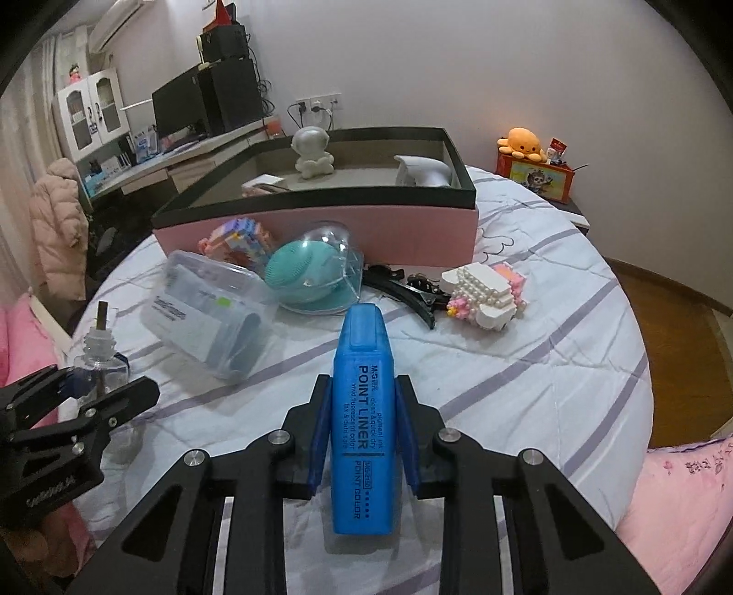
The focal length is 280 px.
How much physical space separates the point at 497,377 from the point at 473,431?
32mm

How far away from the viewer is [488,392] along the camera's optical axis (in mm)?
123

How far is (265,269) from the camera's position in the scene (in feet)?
0.587

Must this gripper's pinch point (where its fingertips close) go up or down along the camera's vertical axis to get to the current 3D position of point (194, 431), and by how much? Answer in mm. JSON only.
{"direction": "down", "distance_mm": 26}

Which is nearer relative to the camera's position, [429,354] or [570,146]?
[429,354]

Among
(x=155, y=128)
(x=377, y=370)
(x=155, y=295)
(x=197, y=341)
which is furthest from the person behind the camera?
(x=155, y=128)

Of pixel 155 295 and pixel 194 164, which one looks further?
pixel 194 164

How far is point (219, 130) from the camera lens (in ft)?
3.196

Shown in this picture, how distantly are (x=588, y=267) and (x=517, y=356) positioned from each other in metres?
0.131

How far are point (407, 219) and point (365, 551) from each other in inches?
7.12

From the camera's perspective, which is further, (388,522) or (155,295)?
(155,295)

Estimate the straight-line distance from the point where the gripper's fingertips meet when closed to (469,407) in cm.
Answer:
5.1

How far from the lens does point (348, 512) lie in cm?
7.6

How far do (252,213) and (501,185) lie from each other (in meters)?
0.280

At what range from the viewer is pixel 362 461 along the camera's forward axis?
0.283ft

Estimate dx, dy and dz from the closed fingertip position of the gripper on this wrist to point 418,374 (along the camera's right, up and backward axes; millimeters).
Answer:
(27, 6, -7)

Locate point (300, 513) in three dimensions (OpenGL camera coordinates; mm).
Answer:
(-25, -83, -94)

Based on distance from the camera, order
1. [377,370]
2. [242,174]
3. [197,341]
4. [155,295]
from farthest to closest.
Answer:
[242,174] > [155,295] > [197,341] > [377,370]

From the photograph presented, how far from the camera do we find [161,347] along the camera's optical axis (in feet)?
0.544

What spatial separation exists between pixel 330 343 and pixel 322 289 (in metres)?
0.032

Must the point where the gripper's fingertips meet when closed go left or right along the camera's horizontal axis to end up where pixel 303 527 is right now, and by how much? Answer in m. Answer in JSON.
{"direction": "left", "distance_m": 0.025}

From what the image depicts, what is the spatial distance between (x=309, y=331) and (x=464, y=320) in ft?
0.299

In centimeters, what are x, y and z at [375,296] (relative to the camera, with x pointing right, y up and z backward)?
(1.0, 1.1, -18.0)

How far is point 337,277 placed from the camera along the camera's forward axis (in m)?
0.164

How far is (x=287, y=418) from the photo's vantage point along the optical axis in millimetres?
87

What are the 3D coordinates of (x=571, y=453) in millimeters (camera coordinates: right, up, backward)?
(98, -65, -92)

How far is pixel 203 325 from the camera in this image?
0.432ft
